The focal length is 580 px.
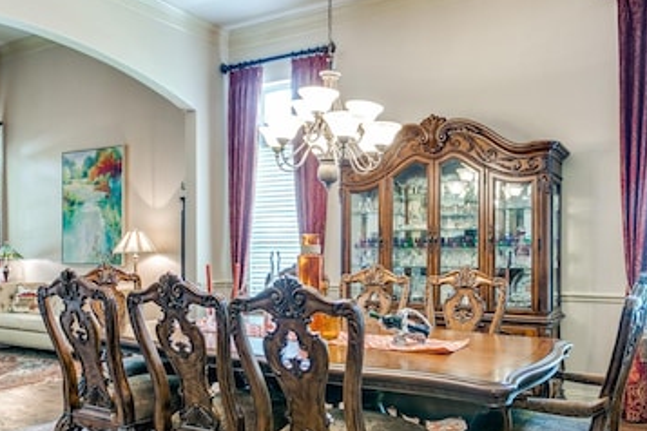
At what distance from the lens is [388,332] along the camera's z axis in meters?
3.06

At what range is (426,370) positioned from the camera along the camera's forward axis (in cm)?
215

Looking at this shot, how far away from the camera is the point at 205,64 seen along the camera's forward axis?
236 inches

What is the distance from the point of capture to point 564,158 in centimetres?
421

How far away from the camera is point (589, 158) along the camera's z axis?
4.15m

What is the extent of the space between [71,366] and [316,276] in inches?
50.1

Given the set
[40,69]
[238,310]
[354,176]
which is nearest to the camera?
[238,310]

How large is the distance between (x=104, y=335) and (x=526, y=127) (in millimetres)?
3315

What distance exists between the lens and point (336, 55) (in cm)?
540

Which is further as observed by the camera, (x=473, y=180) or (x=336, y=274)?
(x=336, y=274)

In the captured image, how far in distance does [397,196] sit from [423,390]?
2546mm

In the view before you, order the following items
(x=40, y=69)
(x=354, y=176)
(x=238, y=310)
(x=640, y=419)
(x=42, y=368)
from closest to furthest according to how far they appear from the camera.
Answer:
(x=238, y=310)
(x=640, y=419)
(x=354, y=176)
(x=42, y=368)
(x=40, y=69)

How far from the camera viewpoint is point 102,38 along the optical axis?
497 cm

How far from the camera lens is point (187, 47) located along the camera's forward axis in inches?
228

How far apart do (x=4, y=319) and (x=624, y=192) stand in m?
6.58

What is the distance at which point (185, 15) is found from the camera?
18.7 ft

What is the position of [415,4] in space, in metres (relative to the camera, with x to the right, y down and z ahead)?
(0.80, -1.78, 5.00)

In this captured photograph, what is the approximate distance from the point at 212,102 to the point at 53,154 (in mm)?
3088

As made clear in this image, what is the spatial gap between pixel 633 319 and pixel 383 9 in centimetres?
386

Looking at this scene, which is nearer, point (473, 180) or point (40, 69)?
point (473, 180)

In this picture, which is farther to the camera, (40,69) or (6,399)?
(40,69)

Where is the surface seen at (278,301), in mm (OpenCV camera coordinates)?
(-148, 293, 1971)

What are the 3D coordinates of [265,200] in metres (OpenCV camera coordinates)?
(-0.55, -0.14, 5.82)
